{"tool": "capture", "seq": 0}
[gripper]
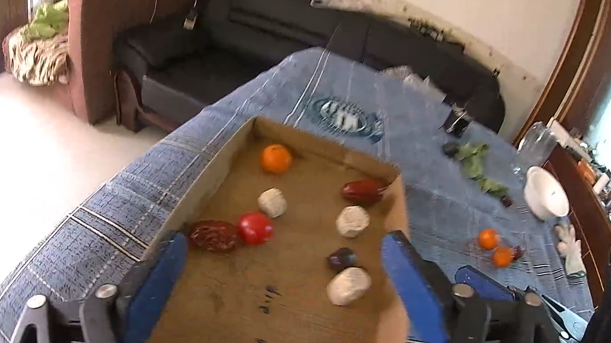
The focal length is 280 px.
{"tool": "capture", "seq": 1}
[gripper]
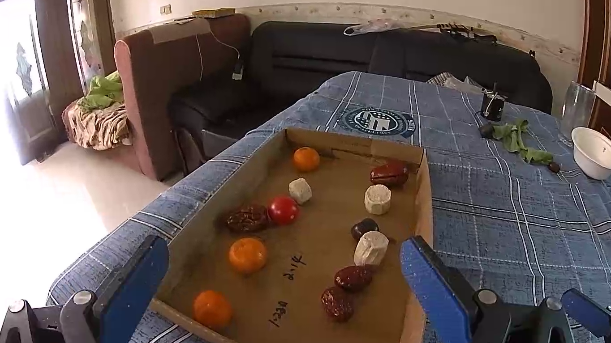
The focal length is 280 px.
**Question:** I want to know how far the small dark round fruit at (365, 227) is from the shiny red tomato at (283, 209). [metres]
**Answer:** 0.081 m.

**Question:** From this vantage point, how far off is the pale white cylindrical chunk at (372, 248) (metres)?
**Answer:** 0.209 m.

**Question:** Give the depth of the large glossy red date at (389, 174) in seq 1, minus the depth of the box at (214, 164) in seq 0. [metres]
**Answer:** 0.044 m.

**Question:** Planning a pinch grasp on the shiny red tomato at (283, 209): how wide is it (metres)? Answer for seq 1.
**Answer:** 0.030 m.

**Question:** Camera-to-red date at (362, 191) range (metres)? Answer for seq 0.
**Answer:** 0.309 m.

